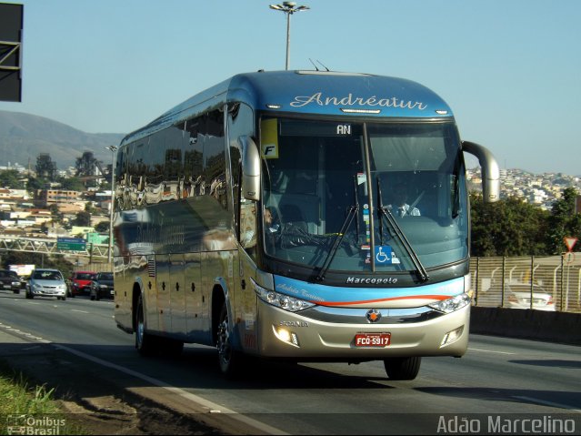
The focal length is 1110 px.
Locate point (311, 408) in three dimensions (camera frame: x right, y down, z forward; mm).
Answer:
(208, 1891, 11039)

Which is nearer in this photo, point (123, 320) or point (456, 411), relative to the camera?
point (456, 411)

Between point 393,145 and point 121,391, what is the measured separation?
414 centimetres

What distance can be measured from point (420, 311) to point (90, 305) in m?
35.1

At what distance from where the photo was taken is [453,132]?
12.8m

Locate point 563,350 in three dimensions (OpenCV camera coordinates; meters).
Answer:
(5.38, 2.62, 21.89)

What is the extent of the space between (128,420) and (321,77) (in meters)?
4.99

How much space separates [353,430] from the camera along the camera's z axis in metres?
9.48

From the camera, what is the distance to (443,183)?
12.5 m

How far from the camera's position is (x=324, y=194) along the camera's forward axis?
1223 centimetres

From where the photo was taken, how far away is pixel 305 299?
1179 centimetres

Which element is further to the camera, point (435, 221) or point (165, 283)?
point (165, 283)

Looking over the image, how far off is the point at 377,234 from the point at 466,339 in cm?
161

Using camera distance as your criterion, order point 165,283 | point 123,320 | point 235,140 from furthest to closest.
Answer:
1. point 123,320
2. point 165,283
3. point 235,140

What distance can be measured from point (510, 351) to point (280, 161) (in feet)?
32.6

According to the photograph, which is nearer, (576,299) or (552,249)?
(576,299)

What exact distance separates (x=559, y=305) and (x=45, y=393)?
19442mm

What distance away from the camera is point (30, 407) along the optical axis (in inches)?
424

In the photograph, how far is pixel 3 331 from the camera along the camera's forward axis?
24.9 m

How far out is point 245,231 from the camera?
12.6 m

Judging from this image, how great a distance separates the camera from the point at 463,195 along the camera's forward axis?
1257 centimetres

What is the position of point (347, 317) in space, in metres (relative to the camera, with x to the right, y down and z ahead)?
(0.61, 1.06, 11.84)

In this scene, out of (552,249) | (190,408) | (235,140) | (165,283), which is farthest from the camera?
(552,249)
